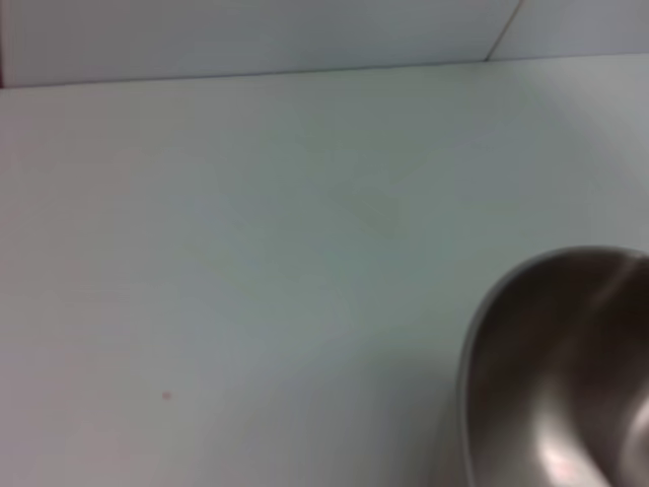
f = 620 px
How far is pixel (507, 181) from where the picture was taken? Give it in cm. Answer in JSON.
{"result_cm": 44.1}
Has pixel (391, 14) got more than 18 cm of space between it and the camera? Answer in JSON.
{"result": true}
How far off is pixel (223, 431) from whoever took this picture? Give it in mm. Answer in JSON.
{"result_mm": 257}
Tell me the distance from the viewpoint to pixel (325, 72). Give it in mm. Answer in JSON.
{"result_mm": 460}
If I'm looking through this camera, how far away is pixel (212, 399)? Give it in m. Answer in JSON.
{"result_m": 0.265}
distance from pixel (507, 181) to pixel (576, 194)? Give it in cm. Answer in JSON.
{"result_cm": 5.8}
